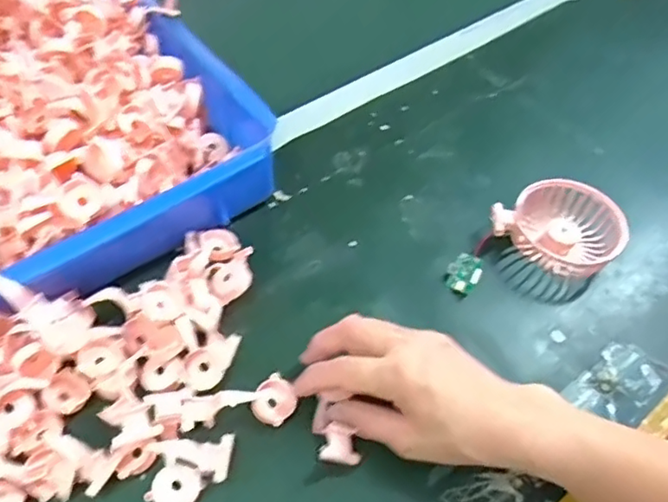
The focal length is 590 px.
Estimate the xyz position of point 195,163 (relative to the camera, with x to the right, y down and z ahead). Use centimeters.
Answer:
(-11.7, -7.5, 50.4)

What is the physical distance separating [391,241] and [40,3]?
1.241ft

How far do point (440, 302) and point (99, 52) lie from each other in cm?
35.1

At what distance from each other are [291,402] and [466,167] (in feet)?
0.96

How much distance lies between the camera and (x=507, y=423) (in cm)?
35.1

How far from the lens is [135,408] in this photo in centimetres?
38.9

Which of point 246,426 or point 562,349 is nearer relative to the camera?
point 246,426

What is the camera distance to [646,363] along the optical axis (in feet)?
1.48

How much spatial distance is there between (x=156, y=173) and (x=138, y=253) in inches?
2.54

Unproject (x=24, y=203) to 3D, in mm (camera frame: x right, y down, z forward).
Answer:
(-209, -32, 400)

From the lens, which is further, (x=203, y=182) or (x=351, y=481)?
(x=203, y=182)

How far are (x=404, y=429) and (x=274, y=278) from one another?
0.17 metres

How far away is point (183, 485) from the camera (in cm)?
37.3

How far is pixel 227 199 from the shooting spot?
480 millimetres

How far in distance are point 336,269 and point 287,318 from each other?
61 mm

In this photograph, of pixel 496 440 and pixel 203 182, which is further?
pixel 203 182

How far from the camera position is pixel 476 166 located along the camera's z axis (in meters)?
0.57

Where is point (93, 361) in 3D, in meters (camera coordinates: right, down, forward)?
(-0.168, 0.077, 0.412)

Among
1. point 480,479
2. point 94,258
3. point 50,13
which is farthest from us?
point 50,13

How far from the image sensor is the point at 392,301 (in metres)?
0.47

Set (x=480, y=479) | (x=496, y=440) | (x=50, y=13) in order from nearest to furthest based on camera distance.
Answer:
(x=496, y=440) < (x=480, y=479) < (x=50, y=13)

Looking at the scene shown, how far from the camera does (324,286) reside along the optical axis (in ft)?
1.57

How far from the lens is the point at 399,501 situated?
1.263 feet
